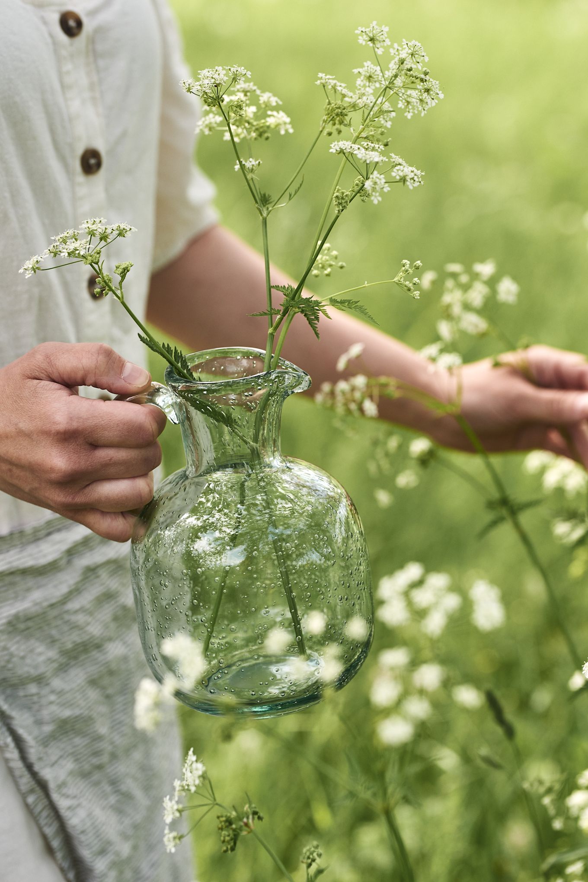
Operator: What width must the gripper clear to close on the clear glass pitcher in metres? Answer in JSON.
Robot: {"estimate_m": 0.110}
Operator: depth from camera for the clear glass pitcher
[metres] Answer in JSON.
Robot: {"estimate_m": 0.619}
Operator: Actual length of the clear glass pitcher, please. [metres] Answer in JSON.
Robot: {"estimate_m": 0.173}
